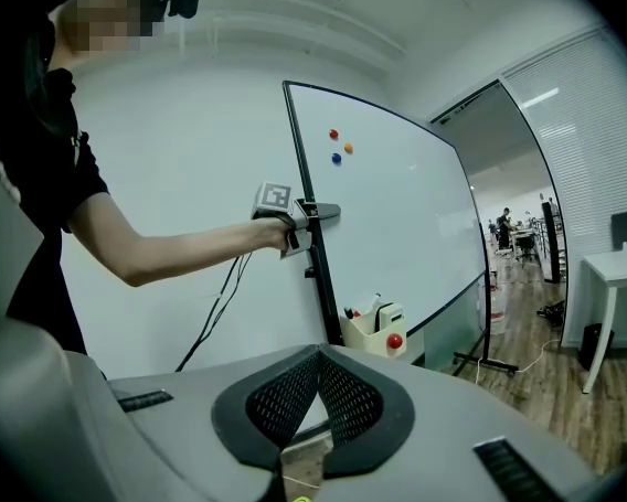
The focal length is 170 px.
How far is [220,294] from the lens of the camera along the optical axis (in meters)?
0.68

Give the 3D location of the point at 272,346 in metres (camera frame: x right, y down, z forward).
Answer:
(-0.204, 0.464, 0.728)

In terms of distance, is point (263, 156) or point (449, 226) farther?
point (263, 156)

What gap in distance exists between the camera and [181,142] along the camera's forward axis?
0.69m

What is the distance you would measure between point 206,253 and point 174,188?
70.7cm

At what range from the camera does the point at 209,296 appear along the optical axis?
2.169ft

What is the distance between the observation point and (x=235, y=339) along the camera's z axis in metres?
0.67

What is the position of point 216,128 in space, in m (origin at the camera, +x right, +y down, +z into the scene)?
(-0.553, -0.702, 0.768)

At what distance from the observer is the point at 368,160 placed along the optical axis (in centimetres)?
48.2

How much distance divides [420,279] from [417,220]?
8.41 inches

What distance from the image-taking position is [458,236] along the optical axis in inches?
25.72

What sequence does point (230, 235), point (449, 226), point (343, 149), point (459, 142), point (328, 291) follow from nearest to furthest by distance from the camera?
1. point (230, 235)
2. point (328, 291)
3. point (343, 149)
4. point (449, 226)
5. point (459, 142)

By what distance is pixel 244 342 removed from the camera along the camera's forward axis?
684 mm

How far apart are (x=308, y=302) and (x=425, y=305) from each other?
1.765 ft

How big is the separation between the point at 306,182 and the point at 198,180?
0.66 meters

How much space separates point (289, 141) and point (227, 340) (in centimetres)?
113.3

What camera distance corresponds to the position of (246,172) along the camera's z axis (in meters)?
0.81

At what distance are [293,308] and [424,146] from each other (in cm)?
103.4

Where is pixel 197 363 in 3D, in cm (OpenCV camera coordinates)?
(-53.8, 50.4, 58.2)

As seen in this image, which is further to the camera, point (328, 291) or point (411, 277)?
point (411, 277)

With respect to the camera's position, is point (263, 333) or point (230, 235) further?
point (263, 333)

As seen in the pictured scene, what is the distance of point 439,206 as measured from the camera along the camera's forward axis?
614 millimetres

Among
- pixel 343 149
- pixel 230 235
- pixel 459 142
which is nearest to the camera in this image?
pixel 230 235
